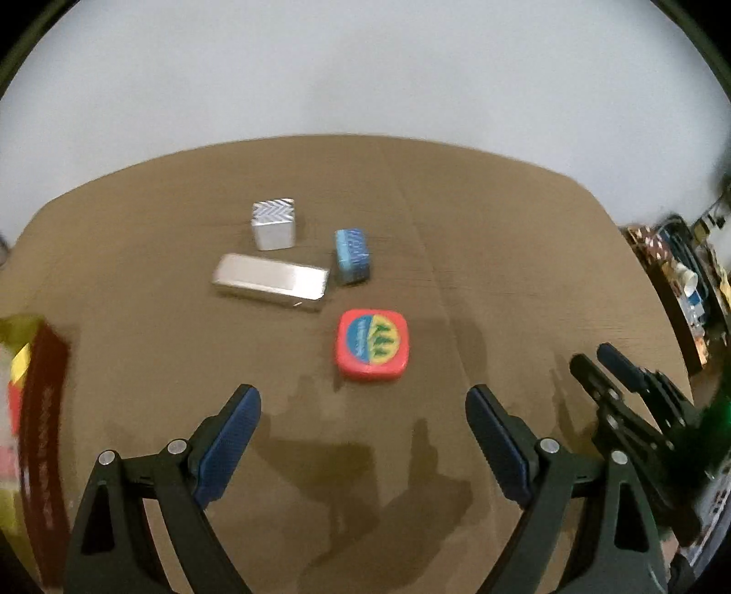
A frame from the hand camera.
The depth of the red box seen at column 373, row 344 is 17.8 cm.
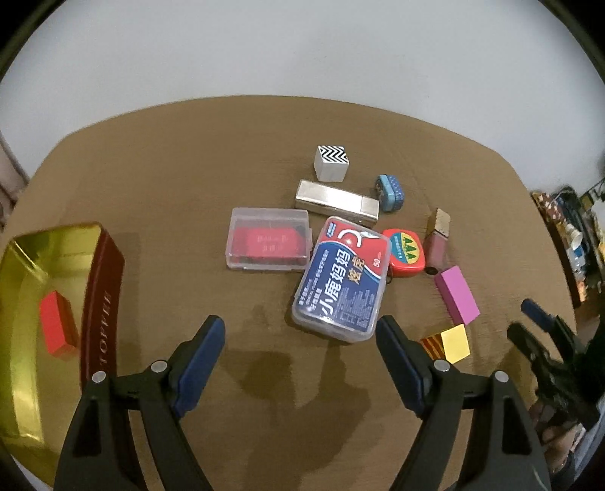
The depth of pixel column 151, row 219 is 20.3 cm.
